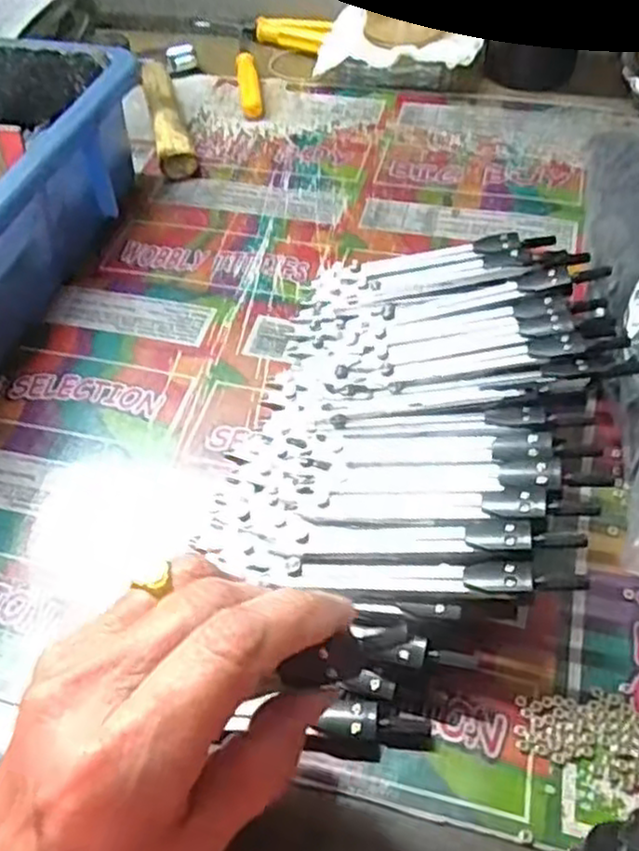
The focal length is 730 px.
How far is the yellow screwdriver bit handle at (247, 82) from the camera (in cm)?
53.4
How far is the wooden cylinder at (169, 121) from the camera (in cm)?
50.7
